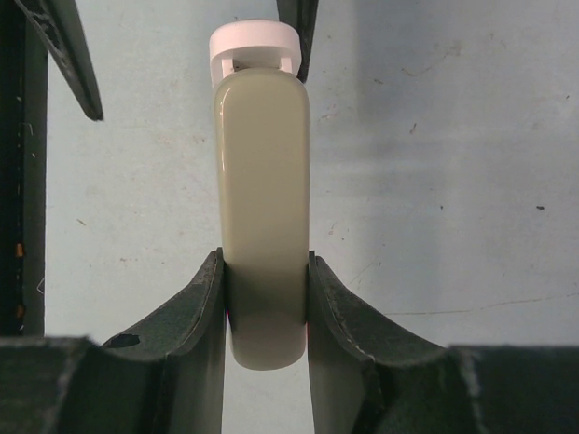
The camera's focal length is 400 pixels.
Q: Using depth, how far is the spot at 356,155 from the spot at 557,54 in inches?
A: 5.5
Q: Tell me the distance from the viewpoint to the spot at 326,28. Measure in inches.
A: 10.1
Q: What's the camera's distance to the spot at 557,54 in inches?
A: 10.1
